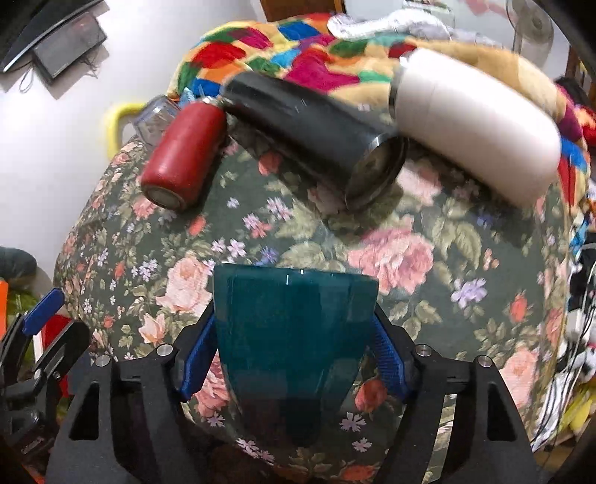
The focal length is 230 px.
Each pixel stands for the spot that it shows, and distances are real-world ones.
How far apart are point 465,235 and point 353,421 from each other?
14.9 centimetres

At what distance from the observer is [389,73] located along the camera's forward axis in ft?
1.230

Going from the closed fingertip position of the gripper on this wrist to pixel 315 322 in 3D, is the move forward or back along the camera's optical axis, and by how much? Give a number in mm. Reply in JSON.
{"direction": "back", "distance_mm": 52}

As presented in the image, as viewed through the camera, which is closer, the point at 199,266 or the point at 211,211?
the point at 199,266

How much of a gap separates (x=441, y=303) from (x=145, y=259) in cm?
26.5

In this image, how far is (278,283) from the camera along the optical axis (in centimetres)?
7.4

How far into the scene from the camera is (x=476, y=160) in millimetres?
117

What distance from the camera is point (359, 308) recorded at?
83 millimetres

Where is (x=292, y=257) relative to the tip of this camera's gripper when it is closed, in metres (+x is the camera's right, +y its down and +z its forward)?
(0.001, -0.029, 0.034)

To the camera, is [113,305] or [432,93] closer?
[432,93]

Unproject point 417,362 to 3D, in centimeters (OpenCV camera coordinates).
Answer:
(4.6, 4.1, 6.6)

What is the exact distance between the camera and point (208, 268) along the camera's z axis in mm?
179

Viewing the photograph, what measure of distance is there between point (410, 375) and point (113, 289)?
28.9 centimetres

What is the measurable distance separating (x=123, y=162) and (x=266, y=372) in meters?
0.621

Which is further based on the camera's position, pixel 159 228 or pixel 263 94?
pixel 159 228

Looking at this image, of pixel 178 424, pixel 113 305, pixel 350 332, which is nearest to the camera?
pixel 178 424

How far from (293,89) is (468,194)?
163 millimetres

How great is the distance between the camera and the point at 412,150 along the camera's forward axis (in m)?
0.172

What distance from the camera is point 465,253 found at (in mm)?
129

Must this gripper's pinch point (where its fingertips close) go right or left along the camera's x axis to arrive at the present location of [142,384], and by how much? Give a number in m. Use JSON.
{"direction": "left", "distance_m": 0.048}

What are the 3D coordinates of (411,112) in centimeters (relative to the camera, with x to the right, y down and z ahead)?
(9.0, -9.9, 13.3)

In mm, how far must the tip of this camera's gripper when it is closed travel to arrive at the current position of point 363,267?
55

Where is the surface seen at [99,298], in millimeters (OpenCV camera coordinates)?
(-243, 66, 213)

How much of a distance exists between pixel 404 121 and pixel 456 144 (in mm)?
45

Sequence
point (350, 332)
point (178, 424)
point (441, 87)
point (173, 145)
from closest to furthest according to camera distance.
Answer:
point (178, 424) → point (350, 332) → point (441, 87) → point (173, 145)

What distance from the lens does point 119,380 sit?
0.054m

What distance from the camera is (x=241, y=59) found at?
49.9 cm
